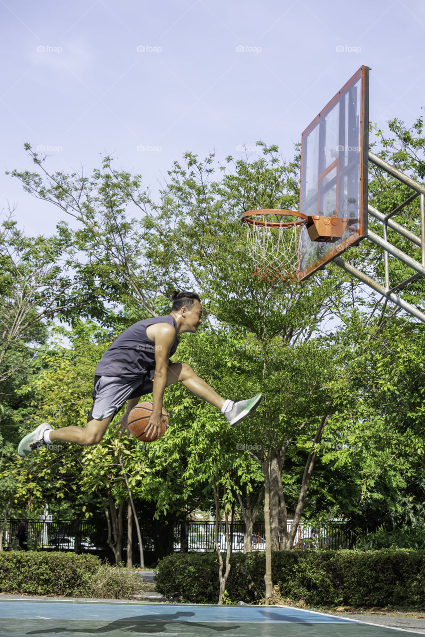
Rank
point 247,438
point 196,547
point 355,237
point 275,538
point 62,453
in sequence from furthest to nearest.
point 196,547
point 62,453
point 275,538
point 247,438
point 355,237

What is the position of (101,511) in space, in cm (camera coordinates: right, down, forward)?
(-512, 892, 2816)

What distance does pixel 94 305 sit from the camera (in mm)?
27844

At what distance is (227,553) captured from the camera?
14109 mm

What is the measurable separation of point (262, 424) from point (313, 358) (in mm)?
1759

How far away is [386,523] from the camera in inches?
1001

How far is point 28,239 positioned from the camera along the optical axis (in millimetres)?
24156

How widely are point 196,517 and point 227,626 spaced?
48.6 meters

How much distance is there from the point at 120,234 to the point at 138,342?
1742cm

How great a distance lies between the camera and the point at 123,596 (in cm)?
1388

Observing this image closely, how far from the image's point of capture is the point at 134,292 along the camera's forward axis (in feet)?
78.1

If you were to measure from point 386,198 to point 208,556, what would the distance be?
10114mm

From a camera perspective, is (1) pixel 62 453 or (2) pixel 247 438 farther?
(1) pixel 62 453

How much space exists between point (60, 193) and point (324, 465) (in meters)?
14.5

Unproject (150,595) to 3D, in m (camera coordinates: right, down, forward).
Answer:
(-1.60, 7.18, 15.82)

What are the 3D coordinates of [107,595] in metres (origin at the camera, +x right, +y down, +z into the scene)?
(-2.37, 6.25, 13.75)

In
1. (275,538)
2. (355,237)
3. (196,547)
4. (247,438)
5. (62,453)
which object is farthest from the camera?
(196,547)

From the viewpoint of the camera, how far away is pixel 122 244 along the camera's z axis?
74.7 ft

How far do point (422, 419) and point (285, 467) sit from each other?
15.2 meters

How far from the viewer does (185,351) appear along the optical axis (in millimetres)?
14922

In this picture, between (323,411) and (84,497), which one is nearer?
(323,411)

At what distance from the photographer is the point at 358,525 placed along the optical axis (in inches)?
992

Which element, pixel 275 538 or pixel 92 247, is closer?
pixel 275 538
